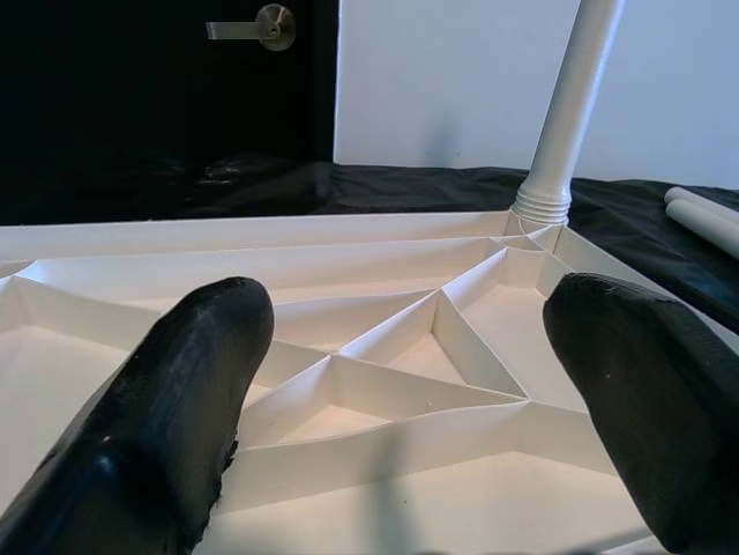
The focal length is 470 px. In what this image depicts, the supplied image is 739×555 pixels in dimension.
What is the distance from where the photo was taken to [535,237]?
399 mm

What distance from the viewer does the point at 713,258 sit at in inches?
19.31

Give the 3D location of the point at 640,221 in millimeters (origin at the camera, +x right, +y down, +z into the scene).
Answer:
(338, -72, 592)

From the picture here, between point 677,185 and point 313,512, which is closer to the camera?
point 313,512

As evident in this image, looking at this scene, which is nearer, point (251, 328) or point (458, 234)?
point (251, 328)

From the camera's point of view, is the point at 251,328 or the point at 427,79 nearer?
the point at 251,328

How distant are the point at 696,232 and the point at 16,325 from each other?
2.220 feet

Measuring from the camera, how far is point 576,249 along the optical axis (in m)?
0.393

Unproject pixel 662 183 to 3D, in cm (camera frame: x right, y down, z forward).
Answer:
(43.3, -14.2, 69.9)

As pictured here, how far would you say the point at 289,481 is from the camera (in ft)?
0.607

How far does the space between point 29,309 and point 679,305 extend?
0.298m

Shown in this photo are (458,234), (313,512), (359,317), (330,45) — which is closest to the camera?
(313,512)

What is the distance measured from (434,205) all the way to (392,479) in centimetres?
42.4

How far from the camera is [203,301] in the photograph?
0.077 meters

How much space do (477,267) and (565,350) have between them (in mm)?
236

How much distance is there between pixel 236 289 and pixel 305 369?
14.5cm

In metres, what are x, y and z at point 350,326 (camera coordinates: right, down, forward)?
(-0.015, 0.029, 0.279)

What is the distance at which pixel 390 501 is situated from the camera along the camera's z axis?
7.23 inches

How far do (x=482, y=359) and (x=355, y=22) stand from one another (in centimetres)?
56.5

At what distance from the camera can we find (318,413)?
8.73 inches

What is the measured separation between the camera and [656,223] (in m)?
0.596

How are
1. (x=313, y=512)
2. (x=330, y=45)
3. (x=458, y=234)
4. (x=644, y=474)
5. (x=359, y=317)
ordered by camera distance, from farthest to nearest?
(x=330, y=45) > (x=458, y=234) > (x=359, y=317) > (x=313, y=512) > (x=644, y=474)

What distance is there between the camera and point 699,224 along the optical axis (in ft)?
1.860
